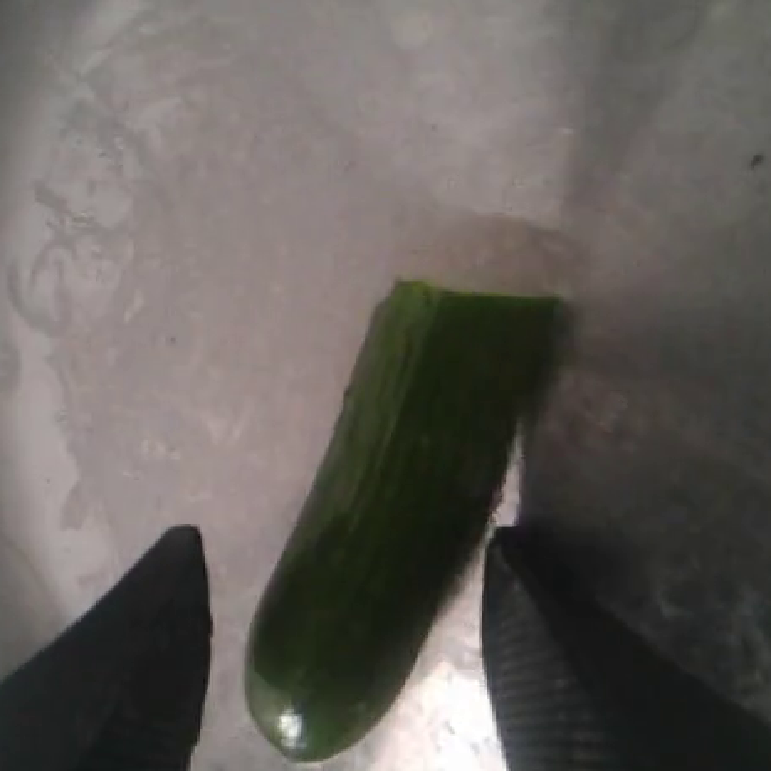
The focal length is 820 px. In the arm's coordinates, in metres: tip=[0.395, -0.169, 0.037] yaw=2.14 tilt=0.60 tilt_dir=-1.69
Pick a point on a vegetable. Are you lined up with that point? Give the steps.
Vegetable: at (451, 365)
Spot straight below the gripper: (347, 585)
Error right in the image ≈ 0.017 m
Error up in the image ≈ 0.032 m
Image right, in the arm's axes = (cos(yaw), sin(yaw)) = (cos(2.14), sin(2.14)) = (-0.539, 0.842)
Image up, in the arm's axes = (-sin(yaw), cos(yaw)) = (-0.842, -0.539)
Move = error right × image right + error up × image up = 0.017 × (-0.539, 0.842) + 0.032 × (-0.842, -0.539) = (-0.036, -0.003) m
Target = tip + move = (0.395, -0.169) + (-0.036, -0.003) = (0.359, -0.172) m
Length of the move = √((-0.036)² + (-0.003)²) = 0.036 m
Lined up (within 0.02 m)? 0.036 ≥ 0.02, so no
